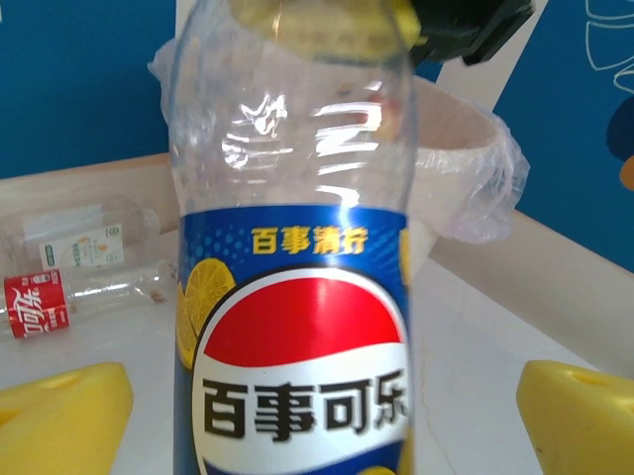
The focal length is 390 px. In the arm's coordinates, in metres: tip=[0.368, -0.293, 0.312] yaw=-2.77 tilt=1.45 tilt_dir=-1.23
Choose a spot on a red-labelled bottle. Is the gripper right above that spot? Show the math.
Red-labelled bottle: pixel (40, 301)
Where the gripper would land: (324, 381)
Offset right in the picture ≈ -0.224 m
Offset up in the picture ≈ 0.216 m
Picture right, in the arm's axes = (cos(yaw), sin(yaw)) = (cos(-2.77), sin(-2.77)) = (-0.932, -0.363)
Picture up, in the arm's axes = (-sin(yaw), cos(yaw)) = (0.363, -0.932)
Move = offset right * picture right + offset up * picture up = -0.224 * (-0.932, -0.363) + 0.216 * (0.363, -0.932) = (0.287, -0.120) m
Target = tip + move = (0.368, -0.293) + (0.287, -0.120) = (0.655, -0.413) m
Length of the move = sqrt(0.287^2 + (-0.120)^2) = 0.311 m
Lined up (within 0.02 m)? 0.311 >= 0.02, so no
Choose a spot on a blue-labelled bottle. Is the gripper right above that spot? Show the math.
Blue-labelled bottle: pixel (297, 327)
Where the gripper would land: (324, 381)
Offset right in the picture ≈ -0.011 m
Offset up in the picture ≈ -0.007 m (as if seen from straight overhead; perspective puts the point's pixel above the landing spot)
Picture right, in the arm's axes = (cos(yaw), sin(yaw)) = (cos(-2.77), sin(-2.77)) = (-0.932, -0.363)
Picture up, in the arm's axes = (-sin(yaw), cos(yaw)) = (0.363, -0.932)
Move = offset right * picture right + offset up * picture up = -0.011 * (-0.932, -0.363) + (-0.007) * (0.363, -0.932) = (0.008, 0.011) m
Target = tip + move = (0.368, -0.293) + (0.008, 0.011) = (0.376, -0.282) m
Length of the move = sqrt(0.008^2 + 0.011^2) = 0.014 m
Lined up (within 0.02 m)? 0.014 < 0.02, so yes
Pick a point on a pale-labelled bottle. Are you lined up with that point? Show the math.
Pale-labelled bottle: pixel (79, 237)
Where the gripper would land: (324, 381)
Offset right in the picture ≈ -0.228 m
Offset up in the picture ≈ 0.301 m
Picture right, in the arm's axes = (cos(yaw), sin(yaw)) = (cos(-2.77), sin(-2.77)) = (-0.932, -0.363)
Picture up, in the arm's axes = (-sin(yaw), cos(yaw)) = (0.363, -0.932)
Move = offset right * picture right + offset up * picture up = -0.228 * (-0.932, -0.363) + 0.301 * (0.363, -0.932) = (0.322, -0.198) m
Target = tip + move = (0.368, -0.293) + (0.322, -0.198) = (0.690, -0.491) m
Length of the move = sqrt(0.322^2 + (-0.198)^2) = 0.378 m
Lined up (within 0.02 m)? 0.378 >= 0.02, so no
